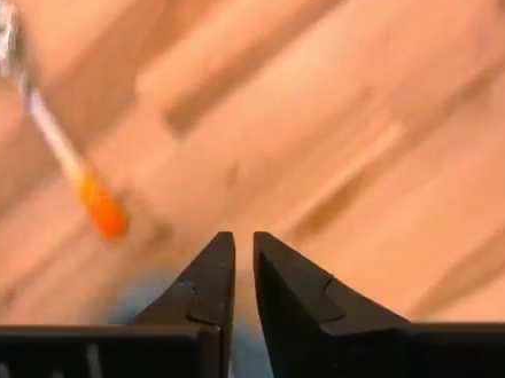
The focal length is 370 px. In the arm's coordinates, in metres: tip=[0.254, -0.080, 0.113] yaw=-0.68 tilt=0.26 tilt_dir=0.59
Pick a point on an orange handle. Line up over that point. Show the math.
Orange handle: at (44, 125)
Going straight down, the gripper lands at: (212, 196)
Gap right in the image: about -0.100 m
Gap up in the image: about 0.044 m
Image right, in the arm's axes = (cos(yaw), sin(yaw)) = (cos(-0.68), sin(-0.68)) = (0.778, -0.629)
Image up, in the arm's axes = (-sin(yaw), cos(yaw)) = (0.629, 0.778)
Move = gap right * image right + gap up * image up = -0.100 * (0.778, -0.629) + 0.044 * (0.629, 0.778) = (-0.050, 0.097) m
New position = tip + move = (0.254, -0.080) + (-0.050, 0.097) = (0.204, 0.017) m
Distance to move = sqrt((-0.050)^2 + 0.097^2) = 0.109 m
Lined up before moving (within 0.02 m)? 0.109 >= 0.02, so no
